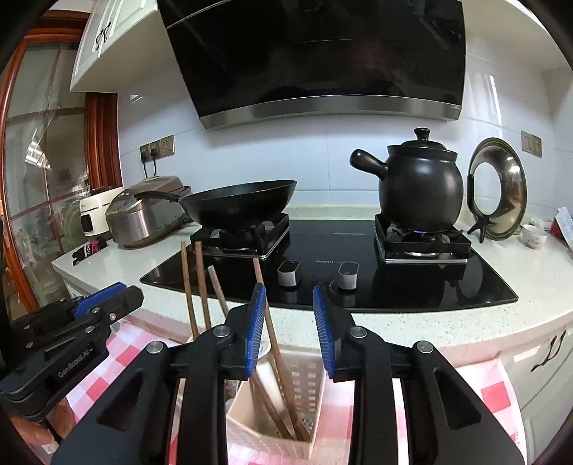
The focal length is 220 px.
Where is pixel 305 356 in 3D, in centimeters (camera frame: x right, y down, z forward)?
(1.6, 11.2, 18.6)

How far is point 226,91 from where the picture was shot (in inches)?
23.08

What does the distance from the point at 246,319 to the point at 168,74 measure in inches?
46.29

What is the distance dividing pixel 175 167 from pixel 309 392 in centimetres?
100.8

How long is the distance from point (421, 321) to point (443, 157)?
0.32m

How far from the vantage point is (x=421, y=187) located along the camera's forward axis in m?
0.37

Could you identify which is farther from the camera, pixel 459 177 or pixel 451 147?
pixel 451 147

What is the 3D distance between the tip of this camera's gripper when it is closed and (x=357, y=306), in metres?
0.23

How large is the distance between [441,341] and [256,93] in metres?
0.76

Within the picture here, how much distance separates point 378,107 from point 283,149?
36.6 centimetres

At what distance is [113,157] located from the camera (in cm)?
92.7

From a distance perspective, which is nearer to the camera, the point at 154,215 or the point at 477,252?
the point at 477,252

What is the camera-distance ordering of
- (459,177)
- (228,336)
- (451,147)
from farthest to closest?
(451,147)
(459,177)
(228,336)

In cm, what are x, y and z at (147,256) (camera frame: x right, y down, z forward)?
(-42.3, 5.9, 57.0)

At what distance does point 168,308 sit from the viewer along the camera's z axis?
1.110 ft

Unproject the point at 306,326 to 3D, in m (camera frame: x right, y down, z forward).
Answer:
(0.026, 0.125, 0.293)

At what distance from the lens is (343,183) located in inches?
29.56

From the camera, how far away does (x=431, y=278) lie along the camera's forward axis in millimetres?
350

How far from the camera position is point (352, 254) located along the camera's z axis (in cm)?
47.8

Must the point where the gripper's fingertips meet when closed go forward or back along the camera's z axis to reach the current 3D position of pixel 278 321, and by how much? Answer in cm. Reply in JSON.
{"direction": "forward", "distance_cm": 17.5}

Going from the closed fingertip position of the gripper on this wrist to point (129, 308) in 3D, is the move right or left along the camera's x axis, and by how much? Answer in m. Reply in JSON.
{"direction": "left", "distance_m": 0.126}

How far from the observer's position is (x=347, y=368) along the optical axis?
62 mm

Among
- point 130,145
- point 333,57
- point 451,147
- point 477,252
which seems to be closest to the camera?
point 477,252

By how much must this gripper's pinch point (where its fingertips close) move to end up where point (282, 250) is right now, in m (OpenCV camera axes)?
(-0.015, -0.003, 0.397)

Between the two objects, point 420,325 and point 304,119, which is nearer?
point 420,325

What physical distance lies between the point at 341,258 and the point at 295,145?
47.4 cm

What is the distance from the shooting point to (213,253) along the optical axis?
20.69 inches
